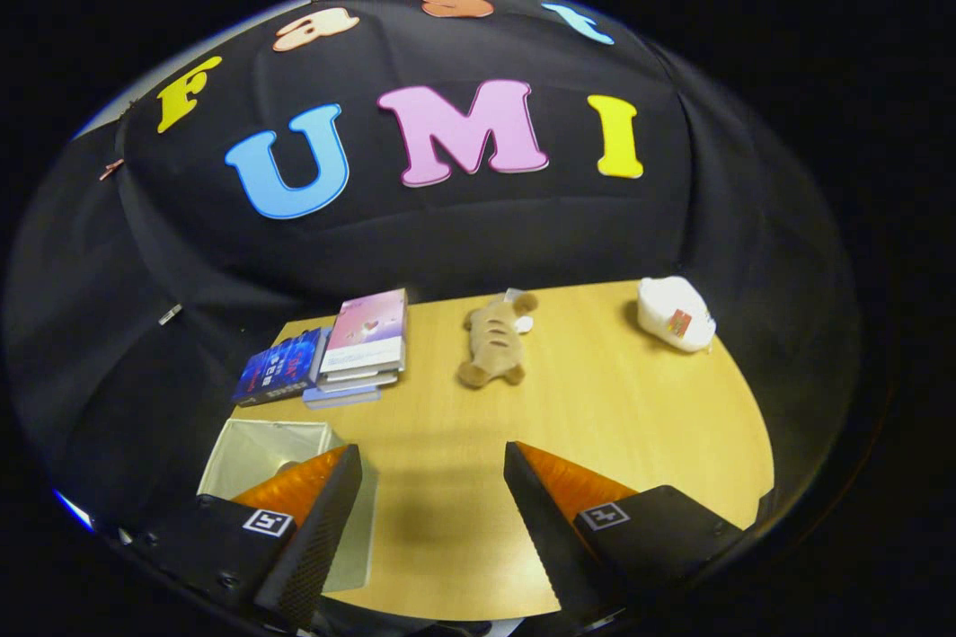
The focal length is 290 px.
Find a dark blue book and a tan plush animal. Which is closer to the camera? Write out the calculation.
Dark blue book: pixel (282, 366), depth: about 60.9 cm
Tan plush animal: pixel (494, 339), depth: about 53.4 cm
Depths: 53.4 < 60.9
Closer to the camera: tan plush animal
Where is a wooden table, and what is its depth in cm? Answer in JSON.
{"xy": [623, 422], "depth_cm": 37.9}
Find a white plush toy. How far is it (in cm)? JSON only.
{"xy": [674, 315], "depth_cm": 40.2}
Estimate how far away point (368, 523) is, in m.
0.346
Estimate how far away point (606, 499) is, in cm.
7.7
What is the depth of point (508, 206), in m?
0.640
